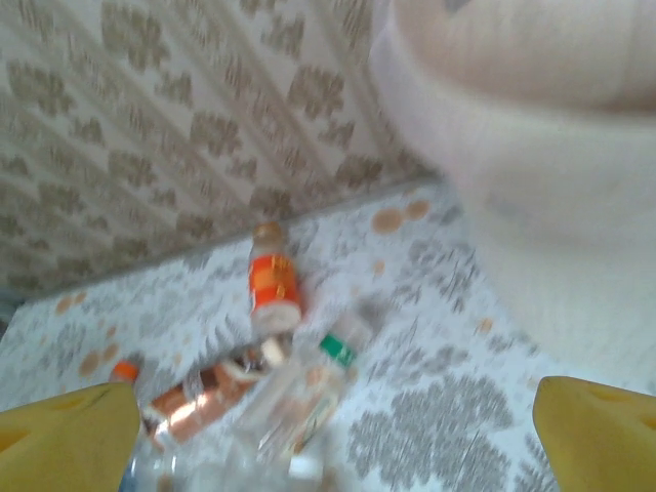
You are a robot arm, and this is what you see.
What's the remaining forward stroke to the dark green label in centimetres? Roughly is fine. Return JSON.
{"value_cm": 24}
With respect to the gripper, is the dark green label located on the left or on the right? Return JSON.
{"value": "right"}
